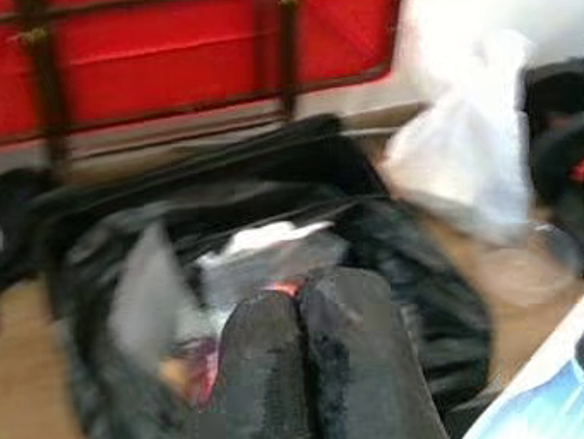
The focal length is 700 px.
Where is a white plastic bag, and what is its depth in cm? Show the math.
Location: (476, 134)
Opposite edges: (447, 222), (500, 29)
Size in pixels = √((500 − 447)² + (222 − 29)²) = 200 px
Actual size ≈ 34.6 cm
Distance from the camera = focal length × actual size ÷ size in pixels = 700 × 34.6 ÷ 200 = 121.1 cm
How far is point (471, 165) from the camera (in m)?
1.193
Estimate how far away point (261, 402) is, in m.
0.072
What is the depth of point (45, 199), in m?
0.875
